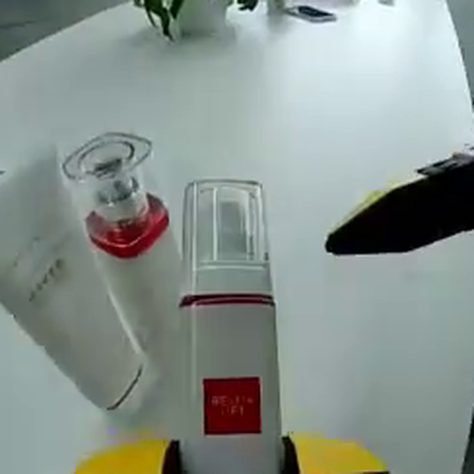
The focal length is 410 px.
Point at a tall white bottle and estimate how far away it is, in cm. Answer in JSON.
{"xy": [232, 428], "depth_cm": 9.7}
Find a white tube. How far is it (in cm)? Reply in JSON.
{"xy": [26, 247], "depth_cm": 15.6}
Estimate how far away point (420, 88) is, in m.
0.586
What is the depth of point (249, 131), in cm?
51.6
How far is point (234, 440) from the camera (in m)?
0.096
